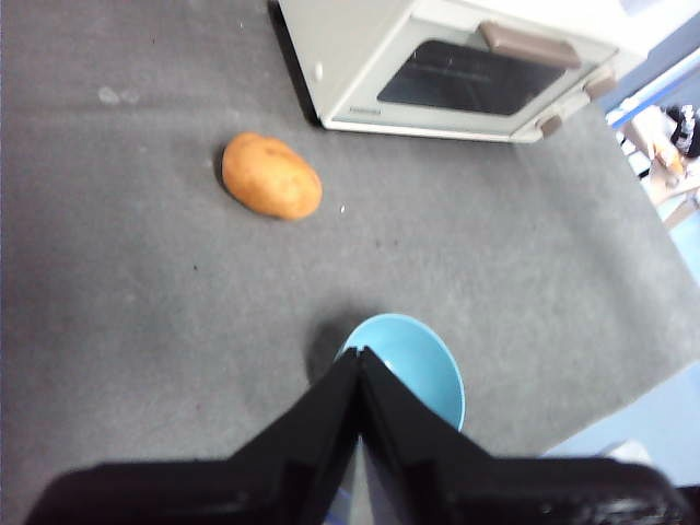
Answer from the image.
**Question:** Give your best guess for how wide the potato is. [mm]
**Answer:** 63 mm.

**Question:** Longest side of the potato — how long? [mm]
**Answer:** 91 mm.

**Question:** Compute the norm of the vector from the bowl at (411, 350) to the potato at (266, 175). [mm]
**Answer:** 199 mm.

